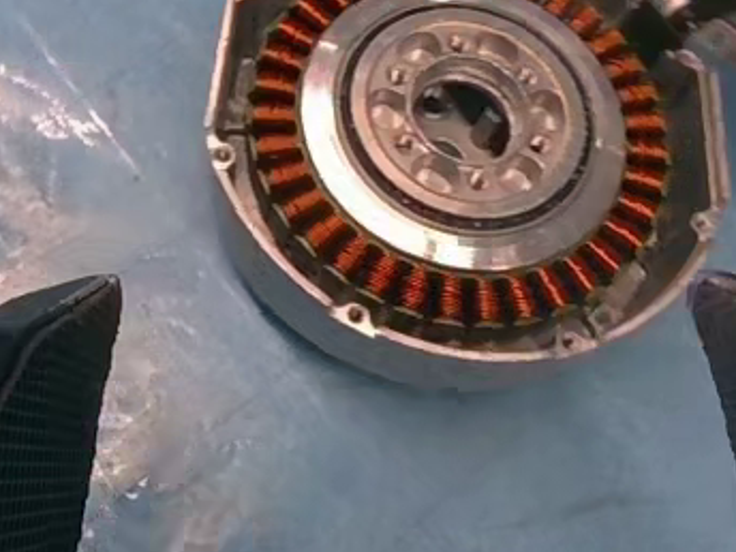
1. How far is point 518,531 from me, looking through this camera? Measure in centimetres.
16.0 cm.
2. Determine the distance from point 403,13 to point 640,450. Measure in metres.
0.095 m.
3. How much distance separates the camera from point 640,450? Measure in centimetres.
17.0 cm.
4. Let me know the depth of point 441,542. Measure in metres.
0.157 m.
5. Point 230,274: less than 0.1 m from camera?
No.
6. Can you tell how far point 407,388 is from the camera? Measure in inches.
6.4 in.
